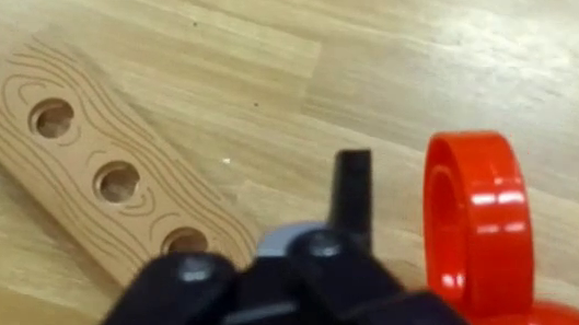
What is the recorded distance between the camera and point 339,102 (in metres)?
0.265

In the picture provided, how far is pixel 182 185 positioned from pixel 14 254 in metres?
0.052

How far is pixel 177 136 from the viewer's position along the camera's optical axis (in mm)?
262

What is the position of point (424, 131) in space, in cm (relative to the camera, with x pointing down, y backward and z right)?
(-1.0, -26.2, 4.4)

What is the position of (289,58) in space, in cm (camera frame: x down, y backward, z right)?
(-3.5, -27.0, 0.0)

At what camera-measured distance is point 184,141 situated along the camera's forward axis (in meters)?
0.262

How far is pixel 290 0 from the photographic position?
27.7 centimetres

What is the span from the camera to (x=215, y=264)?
12.1 centimetres

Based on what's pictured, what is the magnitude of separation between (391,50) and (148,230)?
9.9 cm

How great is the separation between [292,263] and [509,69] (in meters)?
0.171

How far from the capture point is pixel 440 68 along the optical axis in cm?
26.9

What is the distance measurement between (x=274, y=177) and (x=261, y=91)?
30mm

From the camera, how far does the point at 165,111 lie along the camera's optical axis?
10.43 inches

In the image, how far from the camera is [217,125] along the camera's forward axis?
0.263 m

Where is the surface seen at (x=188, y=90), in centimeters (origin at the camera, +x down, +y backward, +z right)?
(-2.4, -26.7, -3.2)

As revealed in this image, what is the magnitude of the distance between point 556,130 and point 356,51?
0.239ft

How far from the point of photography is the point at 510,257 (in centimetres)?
16.5

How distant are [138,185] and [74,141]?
2.4cm
